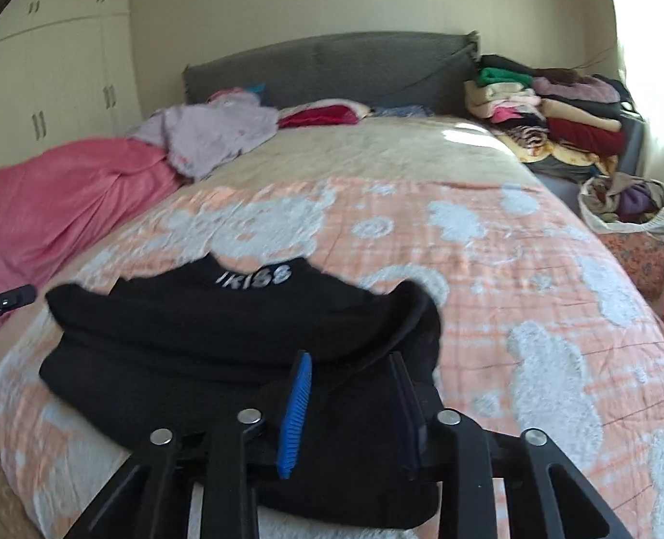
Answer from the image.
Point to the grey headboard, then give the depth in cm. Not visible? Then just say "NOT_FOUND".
x=331, y=67, 164.8 centimetres
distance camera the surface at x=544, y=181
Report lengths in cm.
~116.3 centimetres.
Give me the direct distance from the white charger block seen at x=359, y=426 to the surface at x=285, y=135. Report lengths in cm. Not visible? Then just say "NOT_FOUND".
NOT_FOUND
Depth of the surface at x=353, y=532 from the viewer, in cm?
~12.8 centimetres.
